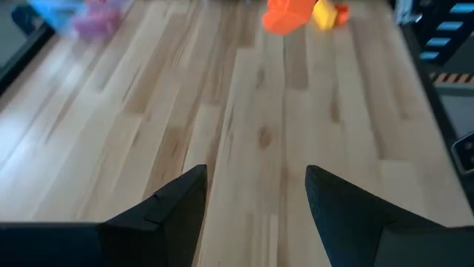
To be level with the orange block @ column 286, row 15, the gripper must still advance 5.1 in.
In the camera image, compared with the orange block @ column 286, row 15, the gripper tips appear lower.
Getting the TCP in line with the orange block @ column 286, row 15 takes 1.2 in right and 3.3 in up.
